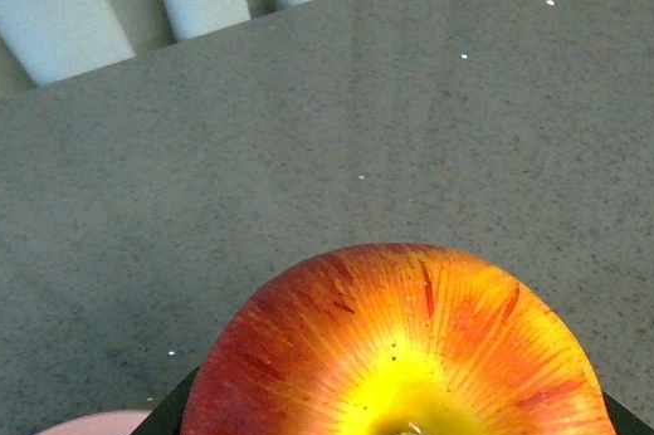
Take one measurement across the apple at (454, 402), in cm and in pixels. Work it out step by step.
True size ≈ 6.1 cm
Opposite edges: (188, 402), (604, 402)
Apparent size = 604 − 188 = 416 px
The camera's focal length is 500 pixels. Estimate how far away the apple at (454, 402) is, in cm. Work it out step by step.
Depth = focal length × true size ÷ apparent size = 500 × 6.1 ÷ 416 = 7.3 cm
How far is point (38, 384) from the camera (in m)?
0.29
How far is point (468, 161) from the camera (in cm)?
37.1
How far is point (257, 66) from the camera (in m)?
0.43
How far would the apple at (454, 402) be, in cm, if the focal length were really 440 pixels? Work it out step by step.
Depth = focal length × true size ÷ apparent size = 440 × 6.1 ÷ 416 = 6.5 cm
